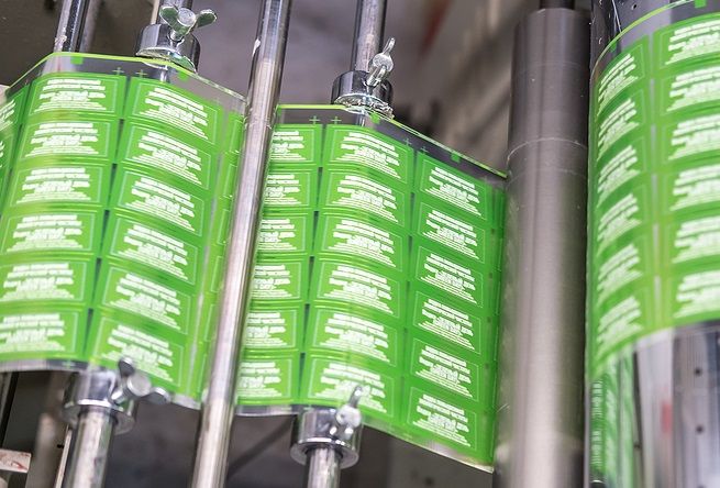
| the green label near <59, 185> real-world length (metres) | 0.07 |
| the metal clamp near <111, 394> real-world length (metres) | 0.07 |
